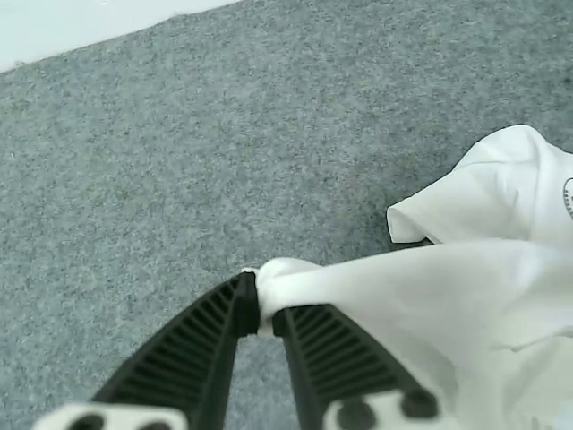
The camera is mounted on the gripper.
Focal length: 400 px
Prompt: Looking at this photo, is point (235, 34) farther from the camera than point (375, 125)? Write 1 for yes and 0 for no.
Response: 1

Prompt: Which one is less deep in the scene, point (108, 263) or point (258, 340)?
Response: Point (258, 340)

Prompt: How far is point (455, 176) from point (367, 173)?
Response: About 7.1 cm

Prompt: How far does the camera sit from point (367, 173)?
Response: About 32.3 cm

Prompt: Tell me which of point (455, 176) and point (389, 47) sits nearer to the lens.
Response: Point (455, 176)

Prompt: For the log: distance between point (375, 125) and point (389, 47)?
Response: About 8.2 cm

